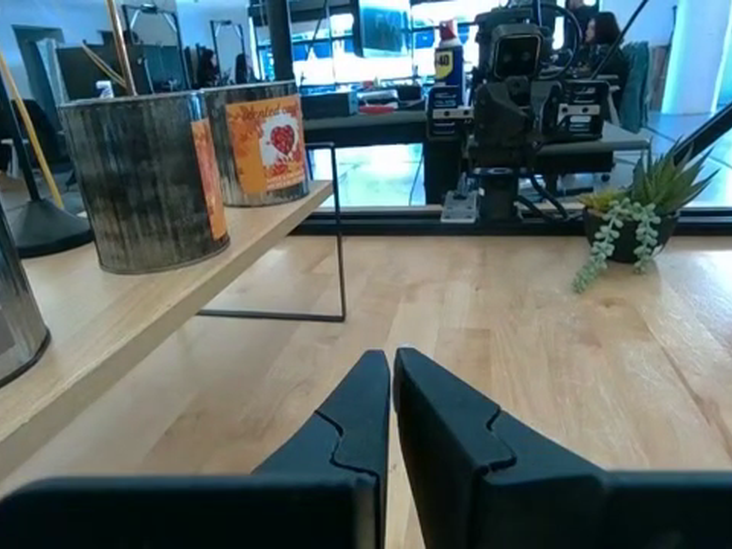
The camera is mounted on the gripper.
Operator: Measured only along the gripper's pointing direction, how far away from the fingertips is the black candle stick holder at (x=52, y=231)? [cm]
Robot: about 21.5 centimetres
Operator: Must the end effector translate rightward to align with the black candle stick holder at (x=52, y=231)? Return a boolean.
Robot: false
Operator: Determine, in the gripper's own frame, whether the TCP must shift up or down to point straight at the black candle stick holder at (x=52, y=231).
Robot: down
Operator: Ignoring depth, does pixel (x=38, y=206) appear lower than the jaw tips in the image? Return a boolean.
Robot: false
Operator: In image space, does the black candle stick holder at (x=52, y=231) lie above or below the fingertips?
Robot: above
